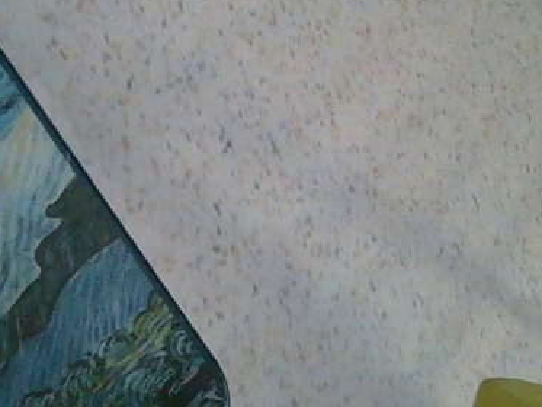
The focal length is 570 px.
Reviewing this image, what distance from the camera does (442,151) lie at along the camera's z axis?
0.306 m

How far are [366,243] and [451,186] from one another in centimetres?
7.2

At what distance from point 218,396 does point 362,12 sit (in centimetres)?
23.1

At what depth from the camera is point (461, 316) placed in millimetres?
286

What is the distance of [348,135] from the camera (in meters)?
0.268

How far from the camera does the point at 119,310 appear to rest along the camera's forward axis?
0.366ft

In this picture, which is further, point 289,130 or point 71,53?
point 289,130

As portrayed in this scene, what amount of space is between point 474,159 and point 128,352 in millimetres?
257

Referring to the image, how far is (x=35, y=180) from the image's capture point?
0.350 ft

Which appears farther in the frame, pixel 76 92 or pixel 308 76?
pixel 308 76

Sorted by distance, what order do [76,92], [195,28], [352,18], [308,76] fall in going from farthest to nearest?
1. [352,18]
2. [308,76]
3. [195,28]
4. [76,92]

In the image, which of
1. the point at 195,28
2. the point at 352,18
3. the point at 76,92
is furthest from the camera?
the point at 352,18

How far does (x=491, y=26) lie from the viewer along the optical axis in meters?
0.361

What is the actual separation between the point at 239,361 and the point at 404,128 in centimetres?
14.9

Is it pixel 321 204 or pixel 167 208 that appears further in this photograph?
pixel 321 204

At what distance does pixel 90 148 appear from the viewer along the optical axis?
0.194m

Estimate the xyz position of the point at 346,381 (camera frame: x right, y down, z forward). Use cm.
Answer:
(3.1, 7.3, 23.6)

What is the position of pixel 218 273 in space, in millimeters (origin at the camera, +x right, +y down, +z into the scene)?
(-20, 26, 213)

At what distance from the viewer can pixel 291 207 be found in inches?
9.42

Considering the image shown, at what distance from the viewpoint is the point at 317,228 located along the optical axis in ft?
0.804

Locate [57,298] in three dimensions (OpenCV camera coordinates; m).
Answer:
(-0.041, 0.018, 0.105)

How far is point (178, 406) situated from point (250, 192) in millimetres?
125

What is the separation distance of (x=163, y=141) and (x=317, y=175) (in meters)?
0.074
